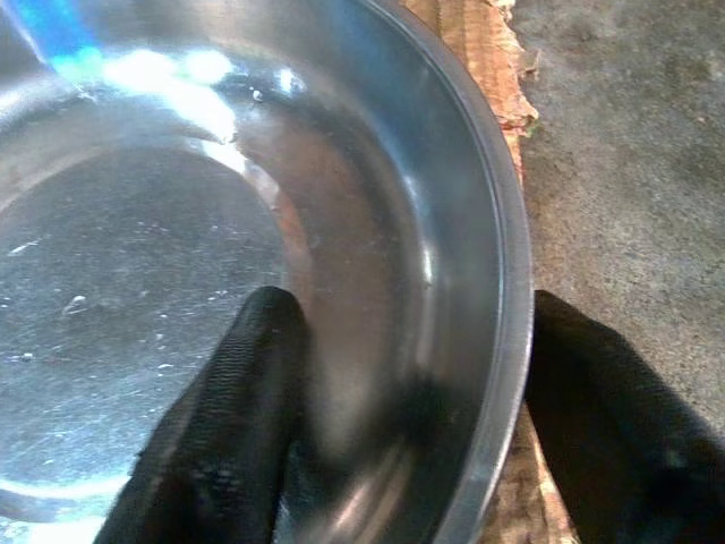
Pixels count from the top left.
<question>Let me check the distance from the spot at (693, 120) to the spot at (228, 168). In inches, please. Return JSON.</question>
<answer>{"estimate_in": 5.3}</answer>
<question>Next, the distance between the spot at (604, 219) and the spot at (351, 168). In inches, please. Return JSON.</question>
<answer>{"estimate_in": 2.7}</answer>
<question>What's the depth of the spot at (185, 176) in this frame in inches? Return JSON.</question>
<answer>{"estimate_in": 5.1}</answer>
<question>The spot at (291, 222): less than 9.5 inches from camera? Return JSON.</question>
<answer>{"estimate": true}</answer>
